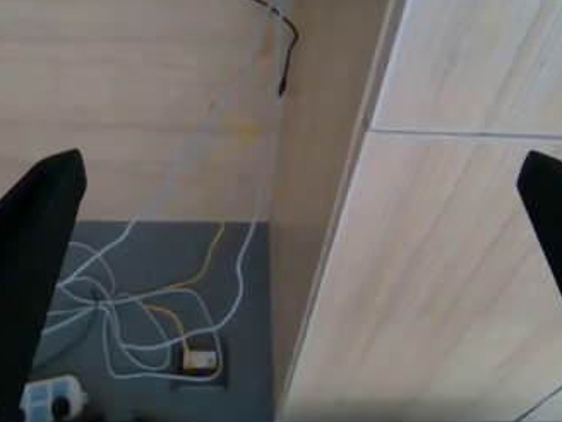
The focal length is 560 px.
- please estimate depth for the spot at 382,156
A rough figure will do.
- about 48 cm
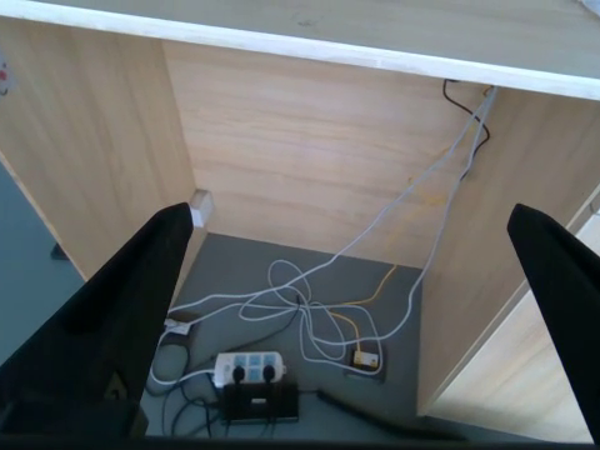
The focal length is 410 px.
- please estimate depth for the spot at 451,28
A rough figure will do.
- about 37 cm
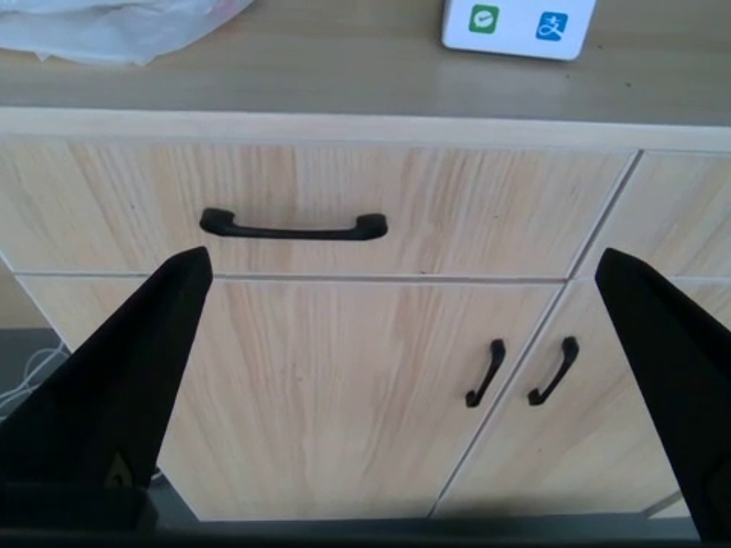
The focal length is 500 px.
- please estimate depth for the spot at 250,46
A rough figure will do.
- about 32 cm
